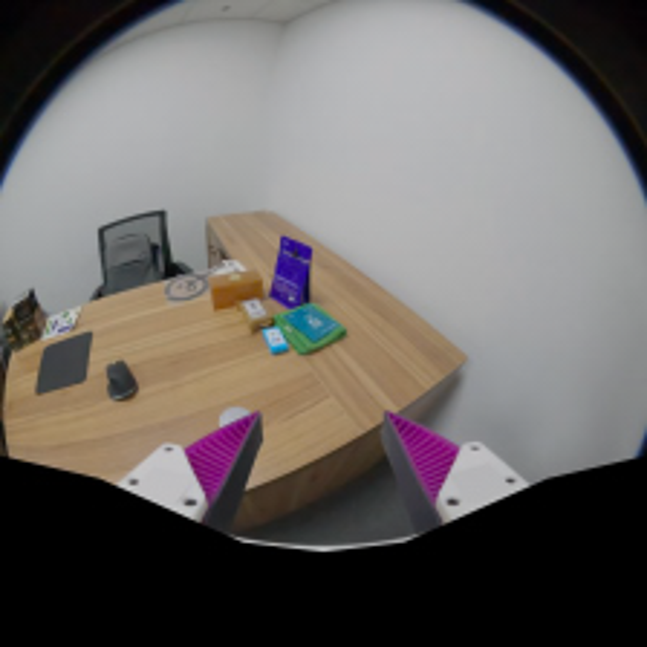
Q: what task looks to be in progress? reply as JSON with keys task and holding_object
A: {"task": "unclear, gripper is open near a desk with assorted items, possibly about to pick something up", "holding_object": false}
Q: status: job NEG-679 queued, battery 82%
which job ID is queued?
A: NEG-679
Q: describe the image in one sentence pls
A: A wide-angle gripper view of an office corner with white walls, where a wood-grain desk holds assorted small items and an office chair sits behind it.
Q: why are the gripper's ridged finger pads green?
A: They're magenta, not green.
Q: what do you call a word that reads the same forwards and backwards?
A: A palindrome
Q: Can you tell how far the purple upright sign at (293,272) is from the camera?
A: Roughly 71 centimetres.
